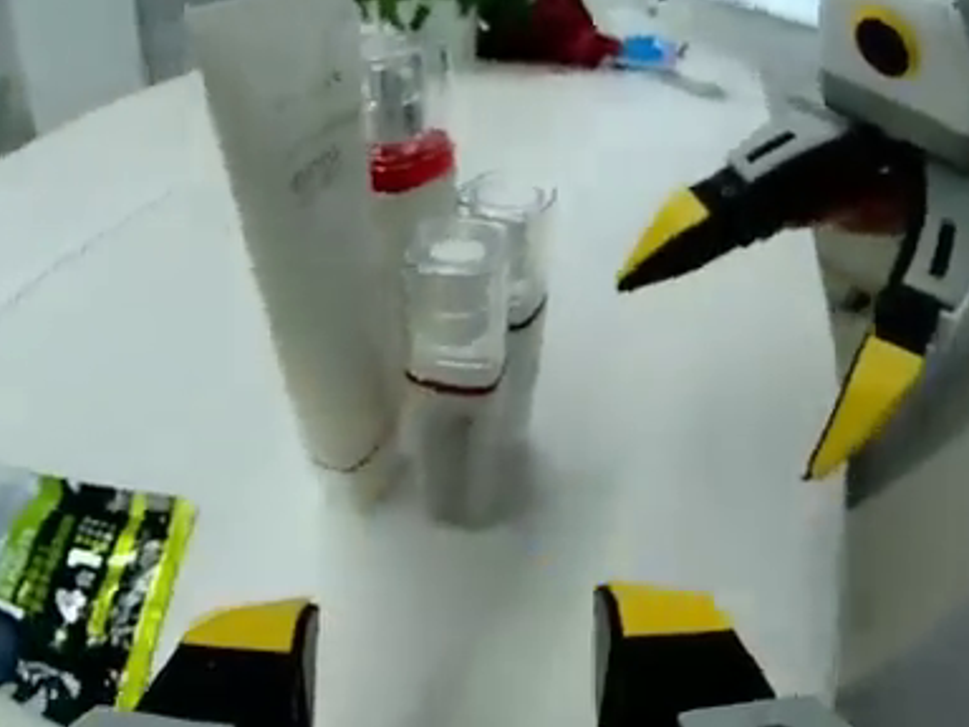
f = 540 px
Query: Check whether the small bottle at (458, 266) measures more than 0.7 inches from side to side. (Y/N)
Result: Y
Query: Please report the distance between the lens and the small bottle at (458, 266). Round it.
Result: 14 centimeters
